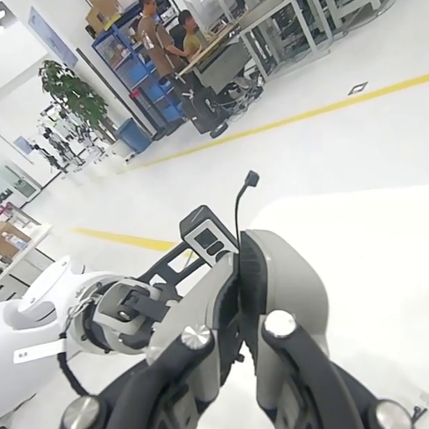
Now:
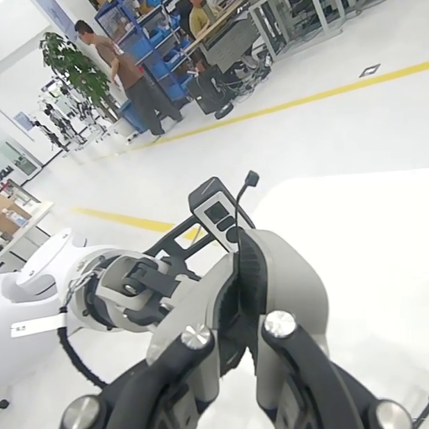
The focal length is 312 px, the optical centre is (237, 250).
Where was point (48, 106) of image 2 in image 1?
[47, 129]
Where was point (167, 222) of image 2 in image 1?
[163, 240]
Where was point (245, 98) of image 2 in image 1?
[238, 117]
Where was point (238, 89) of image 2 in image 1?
[231, 109]
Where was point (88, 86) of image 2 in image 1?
[86, 110]
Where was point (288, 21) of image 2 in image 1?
[278, 44]
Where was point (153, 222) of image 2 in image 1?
[150, 241]
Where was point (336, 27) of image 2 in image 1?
[324, 48]
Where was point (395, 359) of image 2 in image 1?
[382, 372]
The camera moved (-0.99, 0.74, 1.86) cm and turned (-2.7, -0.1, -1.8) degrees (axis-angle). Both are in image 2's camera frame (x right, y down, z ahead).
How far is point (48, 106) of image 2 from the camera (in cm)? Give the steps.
Match in image 1: (47, 129)
Lens distortion: small
Corrected for the turn = (47, 129) rotated by (2.7, 0.1, 1.8) degrees = (48, 106)
Shift in x = 48 - 48 = 0 px, too small to triangulate
Depth by eye: about 569.0 cm
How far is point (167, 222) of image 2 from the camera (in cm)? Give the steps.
Match in image 1: (163, 240)
Lens distortion: small
Corrected for the turn = (163, 240) rotated by (2.7, 0.1, 1.8) degrees = (164, 223)
Shift in x = 164 - 167 = -3 px, too small to triangulate
Depth by eye: about 251.5 cm
